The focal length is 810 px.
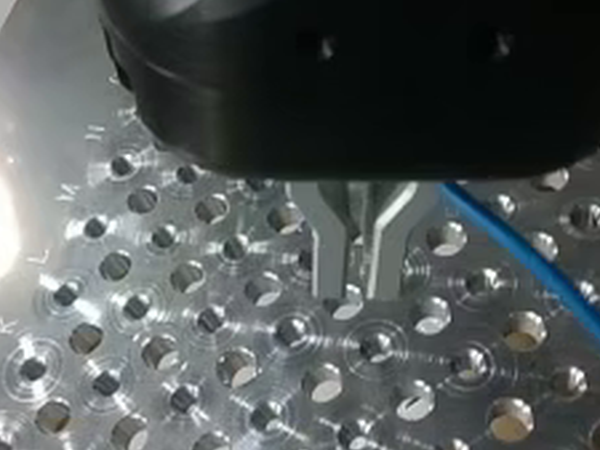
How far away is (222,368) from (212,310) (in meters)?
0.02

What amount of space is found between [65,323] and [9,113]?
0.08m

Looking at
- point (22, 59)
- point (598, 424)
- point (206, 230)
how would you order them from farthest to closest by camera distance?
point (22, 59)
point (206, 230)
point (598, 424)

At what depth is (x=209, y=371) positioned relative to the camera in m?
0.19

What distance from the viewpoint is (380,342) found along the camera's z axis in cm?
18.1

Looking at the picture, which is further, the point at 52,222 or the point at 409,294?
the point at 52,222

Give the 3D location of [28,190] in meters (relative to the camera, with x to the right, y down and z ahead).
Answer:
(-0.075, -0.010, 0.224)

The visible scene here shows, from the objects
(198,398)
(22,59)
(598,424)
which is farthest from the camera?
(22,59)

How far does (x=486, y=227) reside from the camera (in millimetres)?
186

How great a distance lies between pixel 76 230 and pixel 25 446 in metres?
0.06

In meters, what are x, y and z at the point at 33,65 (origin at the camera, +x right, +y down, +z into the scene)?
(-0.081, -0.049, 0.249)

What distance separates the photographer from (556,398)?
166mm

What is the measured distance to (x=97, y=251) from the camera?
209mm

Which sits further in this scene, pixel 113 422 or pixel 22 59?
pixel 22 59

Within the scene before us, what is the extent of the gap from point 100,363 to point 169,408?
0.073ft

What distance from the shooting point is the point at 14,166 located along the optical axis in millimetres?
230

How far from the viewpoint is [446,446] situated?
16.6 centimetres

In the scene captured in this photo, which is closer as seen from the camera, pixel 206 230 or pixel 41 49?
pixel 206 230

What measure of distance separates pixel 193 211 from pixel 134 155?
0.089ft

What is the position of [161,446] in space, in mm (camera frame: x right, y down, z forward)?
(-31, 49, 179)

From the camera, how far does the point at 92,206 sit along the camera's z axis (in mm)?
217

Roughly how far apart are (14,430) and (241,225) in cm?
7.3

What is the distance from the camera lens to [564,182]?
19.1 cm
